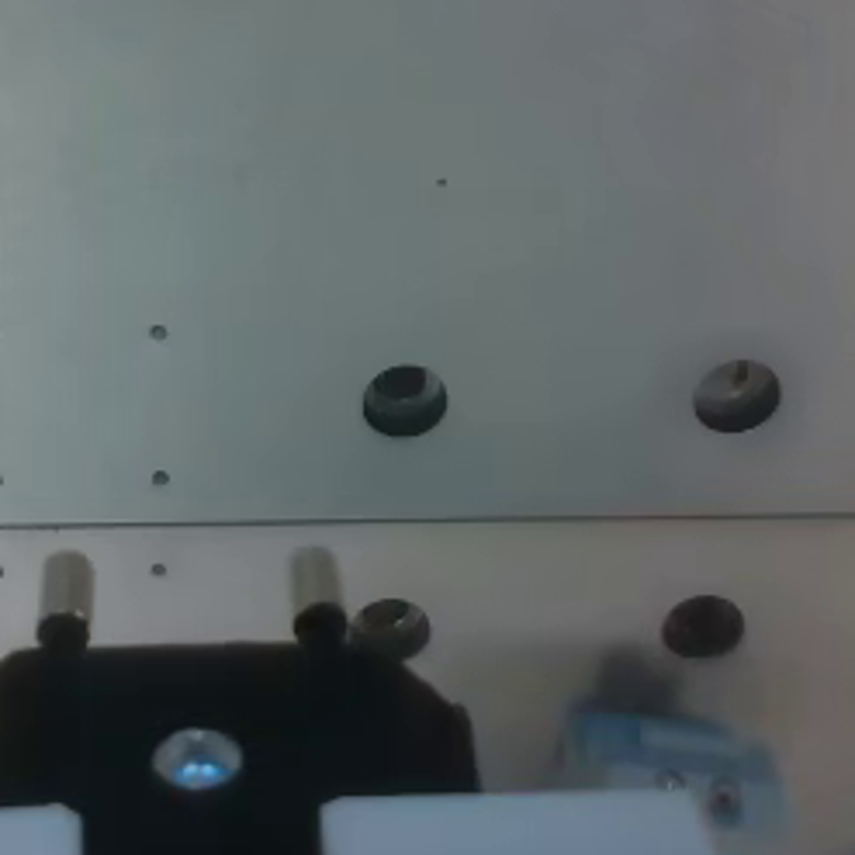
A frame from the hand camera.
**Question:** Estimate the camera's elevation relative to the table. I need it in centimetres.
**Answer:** 37.6 cm

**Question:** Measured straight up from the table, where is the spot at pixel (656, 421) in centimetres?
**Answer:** 0.0 cm

